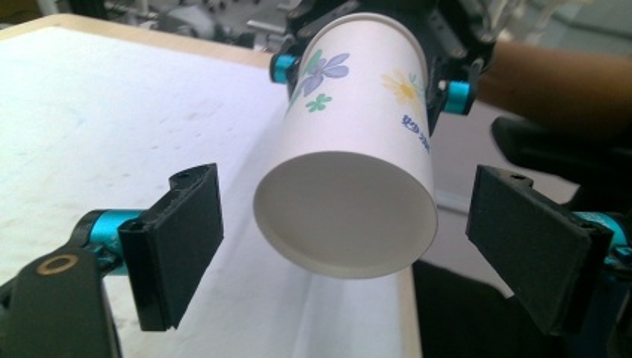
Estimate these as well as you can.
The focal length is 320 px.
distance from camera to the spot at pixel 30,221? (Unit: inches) Its depth is about 8.6 in.
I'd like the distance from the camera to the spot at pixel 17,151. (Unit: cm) The depth is 26.6 cm.
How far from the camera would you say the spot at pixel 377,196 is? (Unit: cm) About 7.8 cm.
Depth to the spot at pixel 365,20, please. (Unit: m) Estimated at 0.151 m.
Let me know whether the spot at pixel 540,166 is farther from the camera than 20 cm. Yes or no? Yes.
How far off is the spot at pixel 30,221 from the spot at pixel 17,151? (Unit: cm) The distance is about 8.9 cm.
